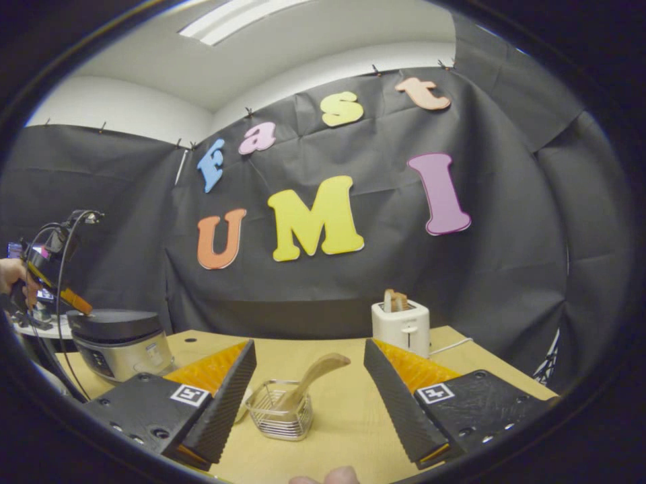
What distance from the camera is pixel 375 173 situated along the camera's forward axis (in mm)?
703

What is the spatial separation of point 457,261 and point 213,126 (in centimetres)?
265.1

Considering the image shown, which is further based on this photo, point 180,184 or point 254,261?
point 180,184

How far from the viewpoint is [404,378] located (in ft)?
0.272

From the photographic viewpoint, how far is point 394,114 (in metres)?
0.705

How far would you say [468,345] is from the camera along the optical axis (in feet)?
1.384

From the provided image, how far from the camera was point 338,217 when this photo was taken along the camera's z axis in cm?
73.3

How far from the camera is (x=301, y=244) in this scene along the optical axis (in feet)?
2.551

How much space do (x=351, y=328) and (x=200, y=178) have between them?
4.130ft

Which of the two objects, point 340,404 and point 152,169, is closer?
point 340,404

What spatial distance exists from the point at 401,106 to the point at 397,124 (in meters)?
0.137

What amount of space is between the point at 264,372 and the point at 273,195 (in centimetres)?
74.3

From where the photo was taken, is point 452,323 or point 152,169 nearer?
point 452,323

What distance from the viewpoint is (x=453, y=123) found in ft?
1.906

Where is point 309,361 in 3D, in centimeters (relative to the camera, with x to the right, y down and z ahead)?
(-3.3, 39.0, 52.8)

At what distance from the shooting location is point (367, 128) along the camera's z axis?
29.62 inches

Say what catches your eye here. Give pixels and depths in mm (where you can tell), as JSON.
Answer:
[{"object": "toaster", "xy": [401, 326], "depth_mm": 423}, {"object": "spoon", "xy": [314, 376], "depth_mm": 202}, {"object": "wire holder", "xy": [280, 417]}, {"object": "table", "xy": [348, 417]}]

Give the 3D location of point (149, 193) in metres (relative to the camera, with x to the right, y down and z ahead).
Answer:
(-1.119, -0.372, 1.020)
